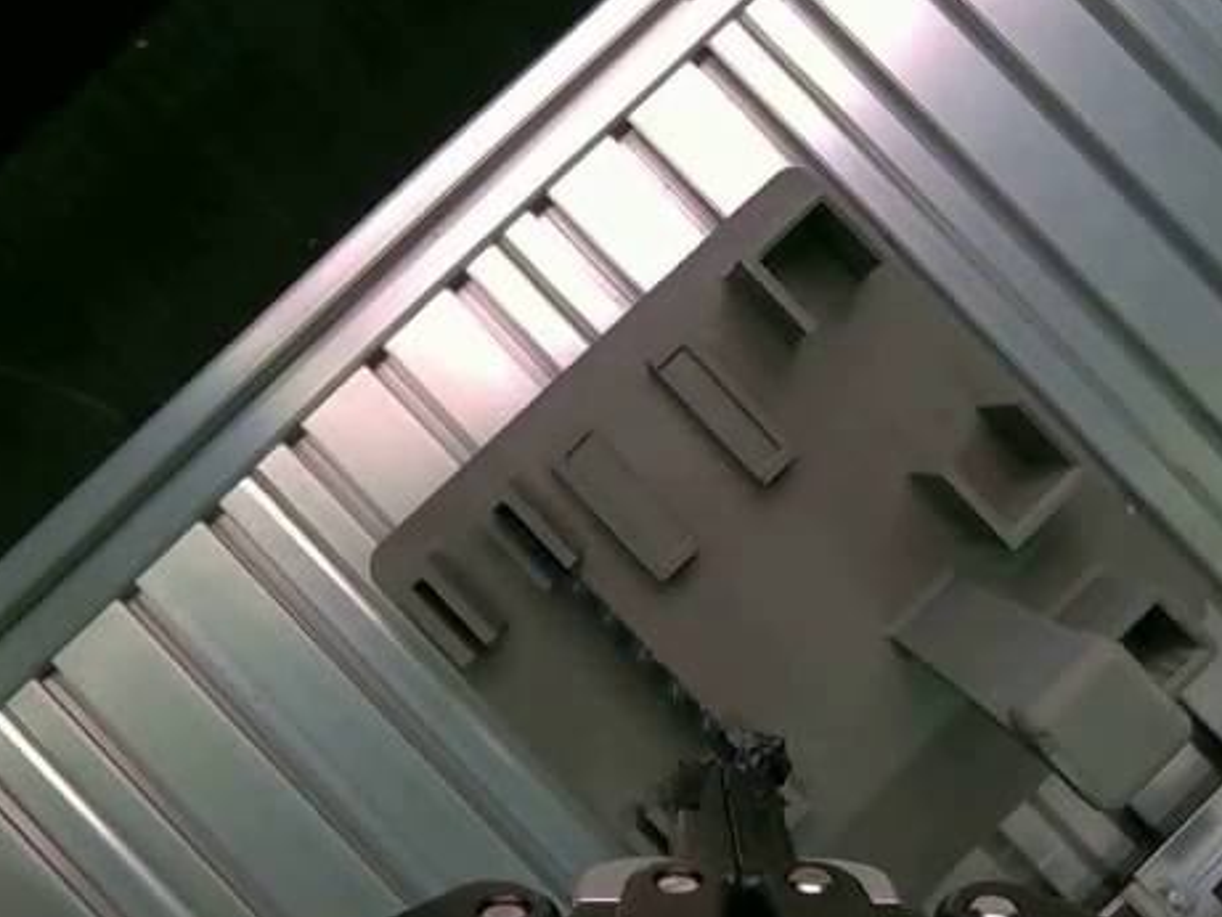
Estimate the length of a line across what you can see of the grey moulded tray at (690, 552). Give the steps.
Physical size ≈ 21.4 cm
Edge pixels: (583, 358), (1002, 808)
Size in the image = √((1002 − 583)² + (808 − 358)²) = 615 px
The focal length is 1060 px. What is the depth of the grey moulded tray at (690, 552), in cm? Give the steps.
Distance = focal length × physical size ÷ size in the image = 1060 × 21.4 ÷ 615 = 36.9 cm
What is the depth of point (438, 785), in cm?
36.4
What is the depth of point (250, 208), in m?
1.189
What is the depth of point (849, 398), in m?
0.367
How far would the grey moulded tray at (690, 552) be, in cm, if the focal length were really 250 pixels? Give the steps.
Distance = focal length × physical size ÷ size in the image = 250 × 21.4 ÷ 615 = 8.7 cm
